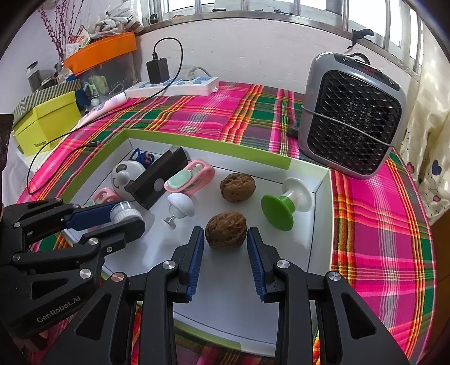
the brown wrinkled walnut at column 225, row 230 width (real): 2.8 centimetres
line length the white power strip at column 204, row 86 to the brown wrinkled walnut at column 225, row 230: 31.3 centimetres
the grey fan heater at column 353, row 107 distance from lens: 11.6 centimetres
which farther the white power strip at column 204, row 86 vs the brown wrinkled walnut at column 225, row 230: The white power strip
